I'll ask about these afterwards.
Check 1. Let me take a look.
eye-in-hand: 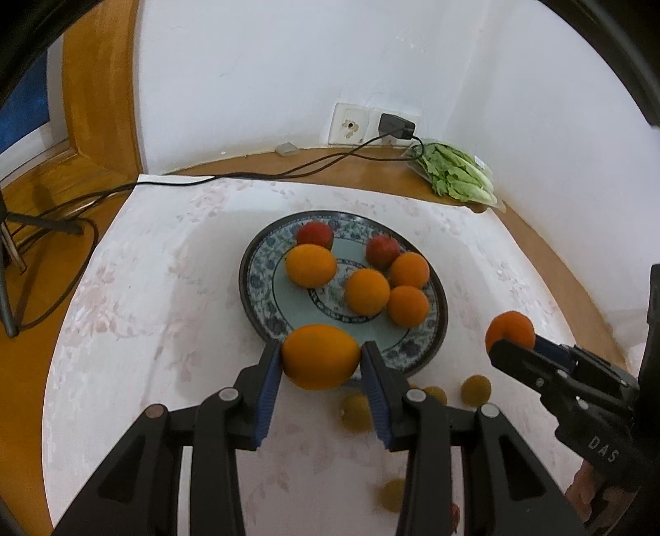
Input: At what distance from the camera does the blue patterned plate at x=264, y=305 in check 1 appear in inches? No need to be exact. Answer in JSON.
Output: {"value_in": 7}
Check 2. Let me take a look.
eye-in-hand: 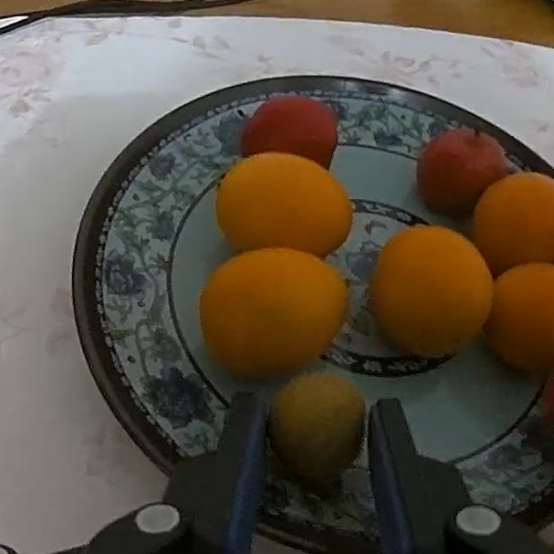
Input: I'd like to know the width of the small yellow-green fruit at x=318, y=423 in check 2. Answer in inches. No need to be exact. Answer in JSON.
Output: {"value_in": 1}
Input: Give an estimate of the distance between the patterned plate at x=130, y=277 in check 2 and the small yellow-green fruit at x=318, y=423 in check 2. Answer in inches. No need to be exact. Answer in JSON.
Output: {"value_in": 3}
